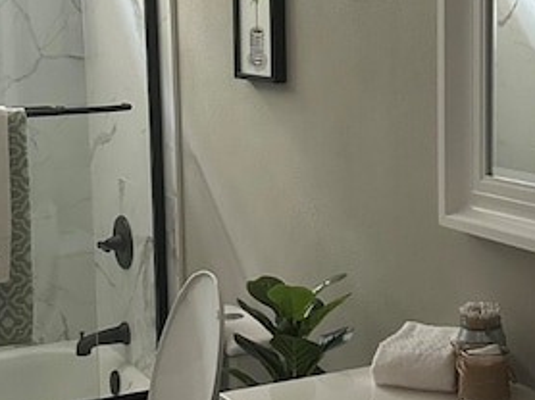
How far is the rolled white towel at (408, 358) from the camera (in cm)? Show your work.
Edge pixels: (372, 358), (454, 357)
Real size ≈ 14.6 cm
Apparent size = sqrt((454 - 372)^2 + (358 - 357)^2) = 82 px
Focal length ≈ 1270 px
Depth = focal length * real size / apparent size = 1270 * 14.6 / 82 = 226.1 cm
